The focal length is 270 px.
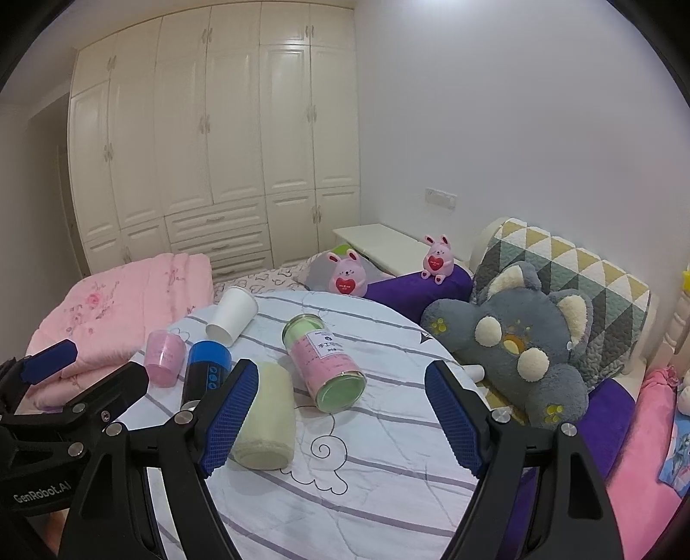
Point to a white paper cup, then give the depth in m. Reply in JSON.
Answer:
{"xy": [232, 315], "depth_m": 0.401}

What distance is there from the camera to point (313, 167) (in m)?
1.852

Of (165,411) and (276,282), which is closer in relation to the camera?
(165,411)

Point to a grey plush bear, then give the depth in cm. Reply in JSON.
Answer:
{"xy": [513, 340], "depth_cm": 62.3}

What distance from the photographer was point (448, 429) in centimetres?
8.5

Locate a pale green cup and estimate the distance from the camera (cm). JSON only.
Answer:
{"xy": [265, 424], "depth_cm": 21.8}

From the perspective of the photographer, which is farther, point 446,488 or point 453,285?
point 453,285

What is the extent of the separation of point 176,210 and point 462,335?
74.71 inches

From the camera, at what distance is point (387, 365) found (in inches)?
14.28

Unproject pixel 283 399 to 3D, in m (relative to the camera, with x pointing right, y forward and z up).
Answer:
(-0.057, 0.249, -0.105)

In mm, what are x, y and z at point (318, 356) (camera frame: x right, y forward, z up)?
(-25, 299, -70)

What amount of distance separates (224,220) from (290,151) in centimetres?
70.5

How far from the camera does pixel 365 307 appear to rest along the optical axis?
49.5 centimetres

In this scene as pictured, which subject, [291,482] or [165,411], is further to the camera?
[165,411]

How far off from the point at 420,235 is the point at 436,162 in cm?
47.0

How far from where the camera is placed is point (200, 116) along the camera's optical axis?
1.335m

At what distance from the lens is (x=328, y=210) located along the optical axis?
206.5 centimetres

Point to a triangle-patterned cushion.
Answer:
[574, 276]

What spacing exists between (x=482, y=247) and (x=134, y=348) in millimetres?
1278

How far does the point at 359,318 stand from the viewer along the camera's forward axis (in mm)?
466

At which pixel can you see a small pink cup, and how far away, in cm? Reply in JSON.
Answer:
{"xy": [163, 356], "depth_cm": 30.9}

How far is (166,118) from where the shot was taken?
122.9 centimetres
